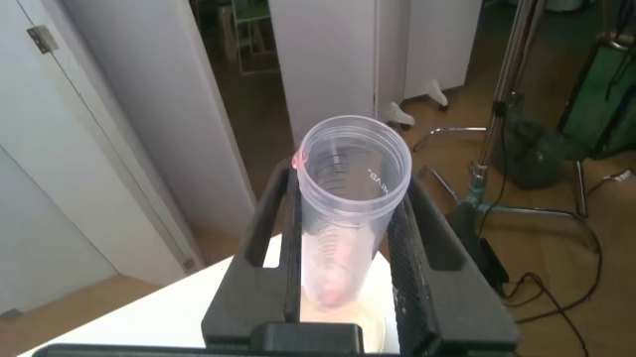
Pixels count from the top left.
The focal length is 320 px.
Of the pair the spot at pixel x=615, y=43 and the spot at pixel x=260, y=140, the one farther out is the spot at pixel x=260, y=140.
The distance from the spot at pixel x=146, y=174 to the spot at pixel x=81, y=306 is 0.73 m.
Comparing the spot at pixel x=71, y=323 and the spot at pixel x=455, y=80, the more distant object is the spot at pixel x=455, y=80.
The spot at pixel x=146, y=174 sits 0.82 m from the camera.
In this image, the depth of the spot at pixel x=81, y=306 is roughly 1.17 m.
